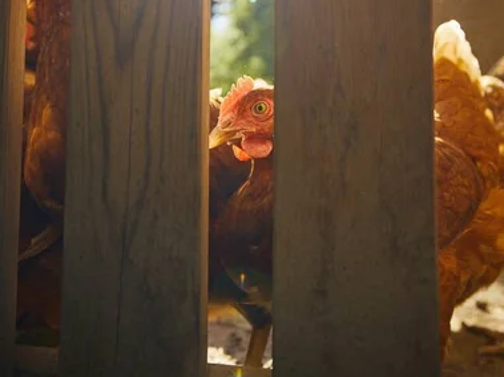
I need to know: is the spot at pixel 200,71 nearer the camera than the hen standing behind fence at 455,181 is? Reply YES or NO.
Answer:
YES
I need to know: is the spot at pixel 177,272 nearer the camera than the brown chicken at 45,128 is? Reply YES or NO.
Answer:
YES
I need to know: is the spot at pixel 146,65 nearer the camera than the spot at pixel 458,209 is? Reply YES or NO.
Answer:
YES
